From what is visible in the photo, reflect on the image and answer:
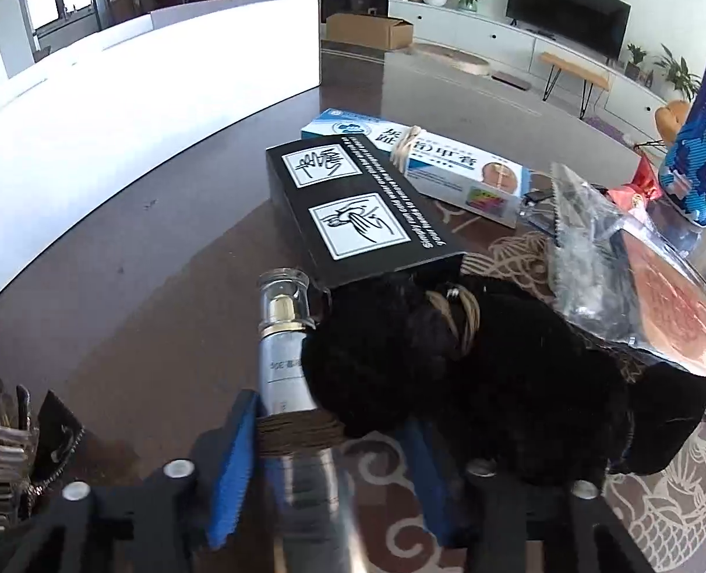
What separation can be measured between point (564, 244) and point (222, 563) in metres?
0.22

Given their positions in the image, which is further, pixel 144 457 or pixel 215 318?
pixel 215 318

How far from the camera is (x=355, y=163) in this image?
0.607 ft

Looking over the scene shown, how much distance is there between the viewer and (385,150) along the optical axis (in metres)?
0.22

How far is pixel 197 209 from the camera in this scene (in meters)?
0.21

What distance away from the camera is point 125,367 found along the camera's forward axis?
5.51 inches

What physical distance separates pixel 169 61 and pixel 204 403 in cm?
23.9

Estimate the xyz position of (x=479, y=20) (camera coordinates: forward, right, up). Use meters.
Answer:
(2.059, 1.000, 2.044)

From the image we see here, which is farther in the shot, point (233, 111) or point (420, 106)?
point (420, 106)

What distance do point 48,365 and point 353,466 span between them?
161 millimetres

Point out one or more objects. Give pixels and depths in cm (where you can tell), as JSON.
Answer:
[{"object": "blue-white box", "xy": [426, 165], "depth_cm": 21.6}, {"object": "silver cosmetic tube", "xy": [306, 467], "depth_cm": 9.9}, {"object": "plastic bag", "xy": [653, 287]}, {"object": "black box", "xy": [355, 212], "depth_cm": 15.8}]

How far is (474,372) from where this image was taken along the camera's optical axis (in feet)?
0.38

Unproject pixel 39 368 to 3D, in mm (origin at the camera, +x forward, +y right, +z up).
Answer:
(130, -163, -40)

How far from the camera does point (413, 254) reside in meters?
0.14

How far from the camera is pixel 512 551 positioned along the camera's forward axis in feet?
0.17

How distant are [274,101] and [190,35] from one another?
0.12 m

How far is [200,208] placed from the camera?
0.703ft

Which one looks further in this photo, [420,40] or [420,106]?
[420,40]
